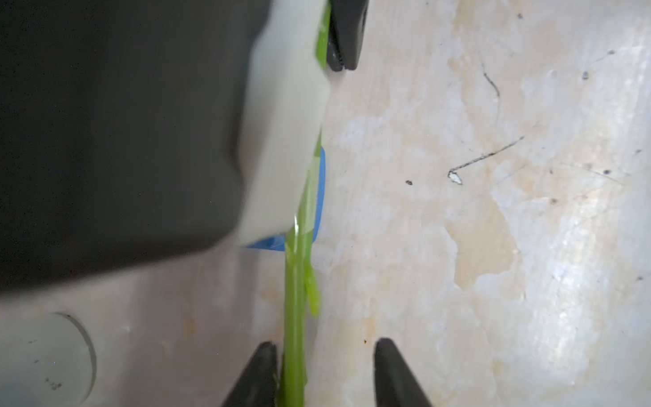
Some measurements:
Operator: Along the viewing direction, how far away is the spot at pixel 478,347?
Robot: I'd say 15 cm.
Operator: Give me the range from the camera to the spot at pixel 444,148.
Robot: It's 14 cm away.
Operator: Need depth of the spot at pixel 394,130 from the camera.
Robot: Maybe 15 cm.
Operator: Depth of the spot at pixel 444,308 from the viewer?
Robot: I'd estimate 15 cm.
